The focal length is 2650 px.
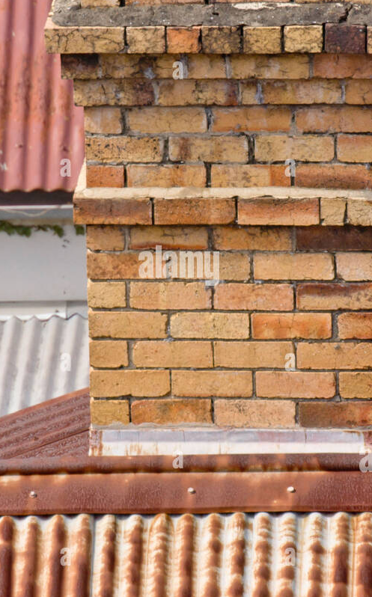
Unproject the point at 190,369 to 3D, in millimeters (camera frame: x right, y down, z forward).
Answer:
(15, 234, 8656)

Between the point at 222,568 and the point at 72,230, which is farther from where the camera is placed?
the point at 72,230

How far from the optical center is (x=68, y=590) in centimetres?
787

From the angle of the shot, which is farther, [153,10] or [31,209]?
[31,209]

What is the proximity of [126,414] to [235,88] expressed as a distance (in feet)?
4.06

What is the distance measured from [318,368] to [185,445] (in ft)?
1.74

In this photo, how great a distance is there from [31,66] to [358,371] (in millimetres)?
9648

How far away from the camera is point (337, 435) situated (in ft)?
28.5

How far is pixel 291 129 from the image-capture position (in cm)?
828

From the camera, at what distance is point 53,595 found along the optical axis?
783cm

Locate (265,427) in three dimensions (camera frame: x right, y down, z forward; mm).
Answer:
(260, 423, 8672)

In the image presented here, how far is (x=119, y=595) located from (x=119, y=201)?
4.26ft

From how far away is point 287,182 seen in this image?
8.34 m

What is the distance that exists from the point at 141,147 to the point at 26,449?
3.06m

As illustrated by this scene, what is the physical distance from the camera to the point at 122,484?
8.17 metres

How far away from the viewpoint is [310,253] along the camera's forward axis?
8447 millimetres

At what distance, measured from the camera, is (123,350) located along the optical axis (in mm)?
8687

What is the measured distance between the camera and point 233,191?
8.30 meters

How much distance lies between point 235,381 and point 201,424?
203mm

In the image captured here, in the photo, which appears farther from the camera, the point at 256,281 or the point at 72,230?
the point at 72,230

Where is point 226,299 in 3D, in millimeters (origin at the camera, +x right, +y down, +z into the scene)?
(130, 4, 8516)
